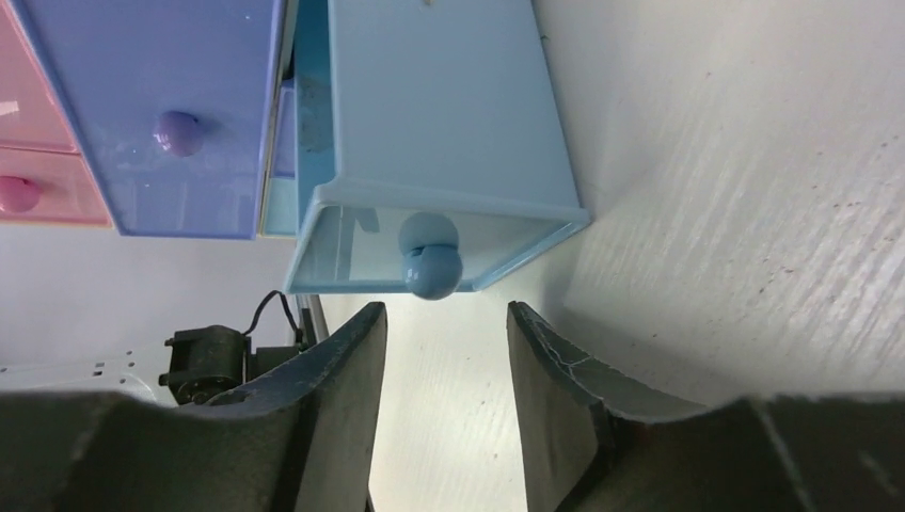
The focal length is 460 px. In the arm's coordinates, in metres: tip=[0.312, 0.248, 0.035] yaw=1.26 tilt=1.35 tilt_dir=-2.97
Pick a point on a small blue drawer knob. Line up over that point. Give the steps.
Small blue drawer knob: pixel (177, 130)
Where the gripper would land: (523, 311)
Offset right in the image ≈ -0.079 m
Offset up in the image ≈ 0.076 m
Image right, in the arm's axes = (cos(yaw), sin(yaw)) = (cos(1.26), sin(1.26)) = (0.306, 0.952)
Image up, in the arm's axes = (-sin(yaw), cos(yaw)) = (-0.952, 0.306)
Move = offset right × image right + offset up × image up = -0.079 × (0.306, 0.952) + 0.076 × (-0.952, 0.306) = (-0.097, -0.052) m
Target = tip + move = (0.312, 0.248) + (-0.097, -0.052) = (0.215, 0.196) m
Length of the move = √((-0.097)² + (-0.052)²) = 0.110 m
Lined up before the move (within 0.02 m)? 0.110 ≥ 0.02, so no
